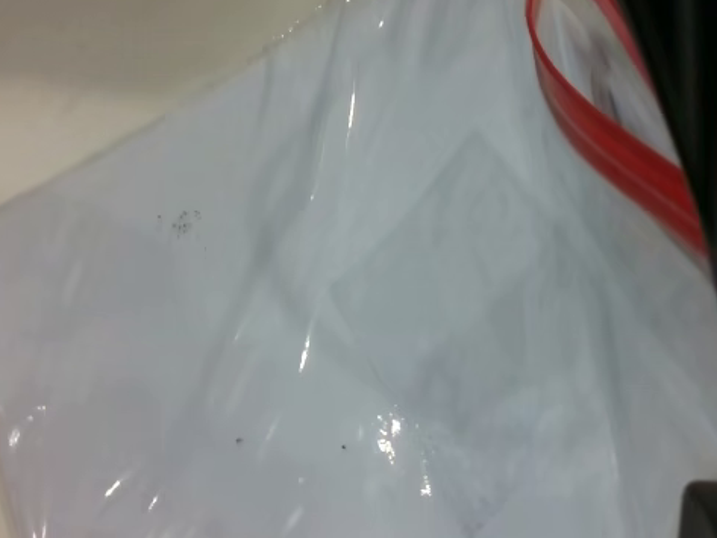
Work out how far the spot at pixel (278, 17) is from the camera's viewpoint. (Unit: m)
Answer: The spot at pixel (278, 17) is at a depth of 0.37 m.
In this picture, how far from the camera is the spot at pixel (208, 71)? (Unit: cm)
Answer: In this image, the depth of the spot at pixel (208, 71) is roughly 36 cm.
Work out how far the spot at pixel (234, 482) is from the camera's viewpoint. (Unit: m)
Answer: The distance between the lens and the spot at pixel (234, 482) is 0.26 m.
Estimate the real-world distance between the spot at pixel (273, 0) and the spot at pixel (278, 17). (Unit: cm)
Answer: As the crow flies, the spot at pixel (273, 0) to the spot at pixel (278, 17) is 1 cm.
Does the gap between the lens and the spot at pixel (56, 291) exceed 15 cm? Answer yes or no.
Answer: Yes.
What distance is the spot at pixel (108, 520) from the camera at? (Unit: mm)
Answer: The spot at pixel (108, 520) has a depth from the camera of 270 mm.
